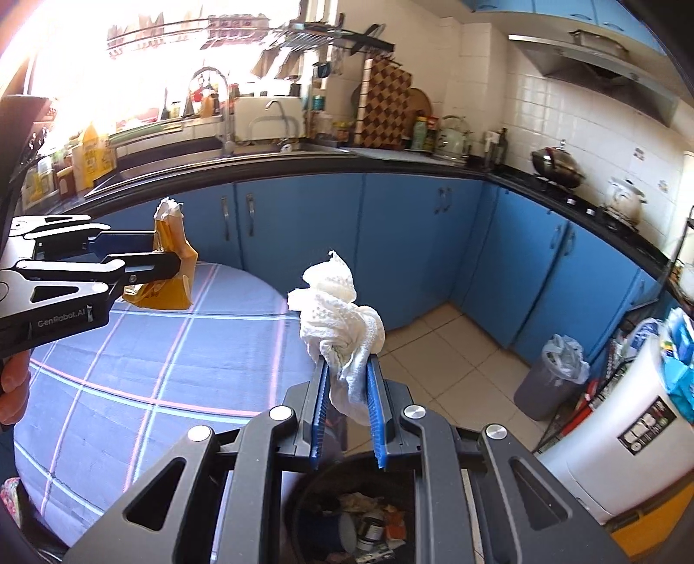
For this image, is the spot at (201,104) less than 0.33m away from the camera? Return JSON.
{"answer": false}
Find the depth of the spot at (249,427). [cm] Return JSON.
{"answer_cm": 6.9}
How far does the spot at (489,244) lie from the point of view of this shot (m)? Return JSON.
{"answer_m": 1.143}
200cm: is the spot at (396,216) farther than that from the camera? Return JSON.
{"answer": false}
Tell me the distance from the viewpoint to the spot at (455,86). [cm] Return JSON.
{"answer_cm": 114.7}
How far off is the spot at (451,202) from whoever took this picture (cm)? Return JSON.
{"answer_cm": 98.5}
